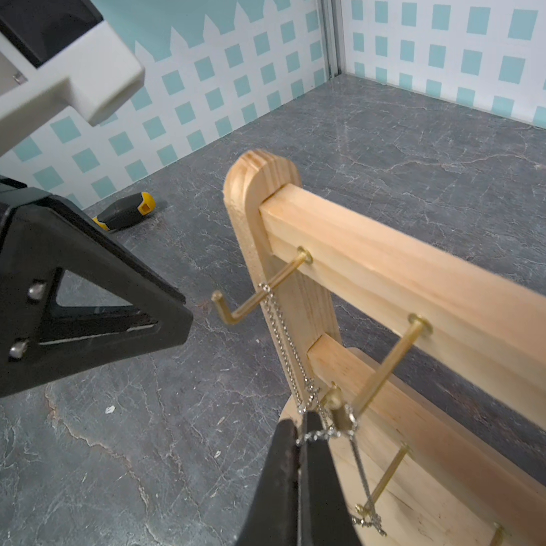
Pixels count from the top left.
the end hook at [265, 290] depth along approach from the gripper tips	0.024 meters.
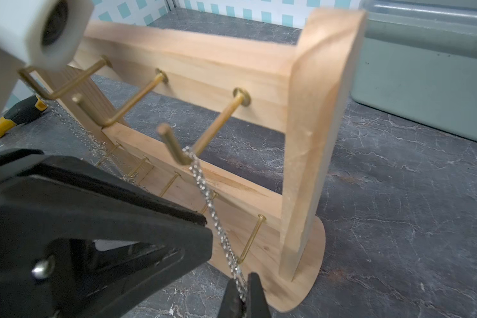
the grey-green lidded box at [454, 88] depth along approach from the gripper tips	0.165 meters.
